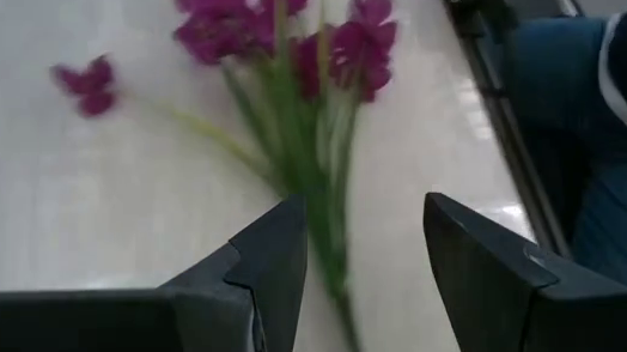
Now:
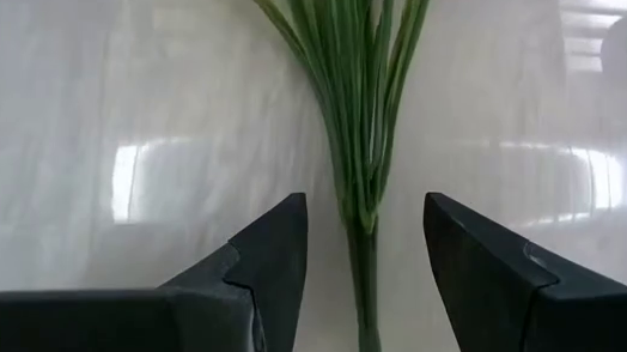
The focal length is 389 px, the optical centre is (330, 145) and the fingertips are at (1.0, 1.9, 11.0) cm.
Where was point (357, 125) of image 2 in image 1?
[324, 225]
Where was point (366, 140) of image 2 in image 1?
[331, 235]
